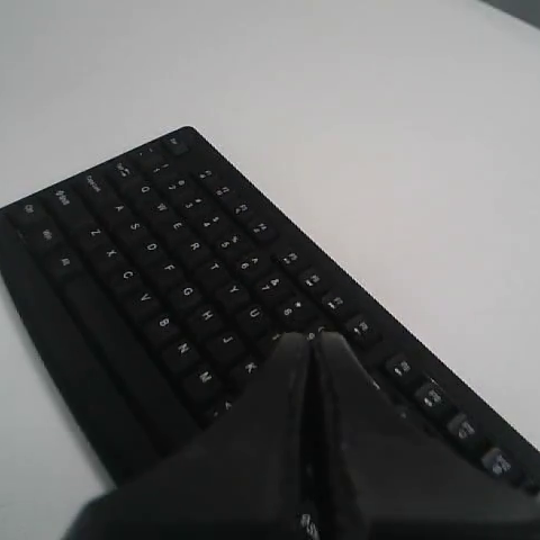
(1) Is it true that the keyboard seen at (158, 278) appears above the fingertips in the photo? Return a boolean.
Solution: True.
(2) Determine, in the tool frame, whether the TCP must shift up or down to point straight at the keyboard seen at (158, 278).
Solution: Down.
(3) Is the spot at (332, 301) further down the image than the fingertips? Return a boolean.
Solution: False.
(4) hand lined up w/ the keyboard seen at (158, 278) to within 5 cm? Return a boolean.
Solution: False
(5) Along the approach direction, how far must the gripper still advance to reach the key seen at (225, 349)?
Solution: 13 cm.
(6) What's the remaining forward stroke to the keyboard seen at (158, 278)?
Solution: 17 cm.
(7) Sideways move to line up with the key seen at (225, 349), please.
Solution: Left by 4 cm.
